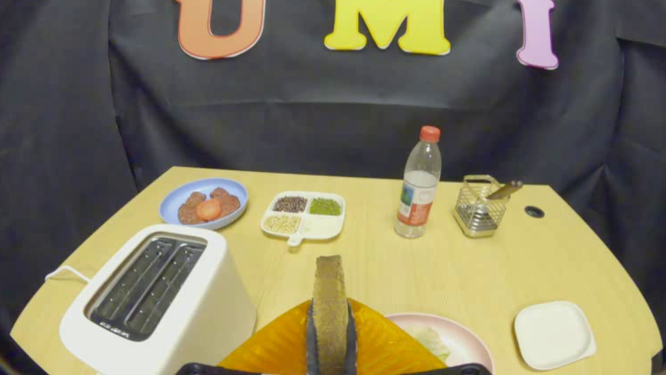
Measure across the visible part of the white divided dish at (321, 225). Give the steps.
Real size ≈ 16.3 cm
Edge pixels: (262, 217), (343, 221)
Apparent size = √((343 − 262)² + (221 − 217)²) = 81 px
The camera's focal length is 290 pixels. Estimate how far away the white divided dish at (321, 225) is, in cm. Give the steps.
Depth = focal length × real size / apparent size = 290 × 16.3 / 81 = 58.4 cm
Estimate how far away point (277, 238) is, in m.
0.513
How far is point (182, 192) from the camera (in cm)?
60.6
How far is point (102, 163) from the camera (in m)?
0.668
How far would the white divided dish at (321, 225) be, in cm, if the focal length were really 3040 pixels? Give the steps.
Depth = focal length × real size / apparent size = 3040 × 16.3 / 81 = 611.8 cm
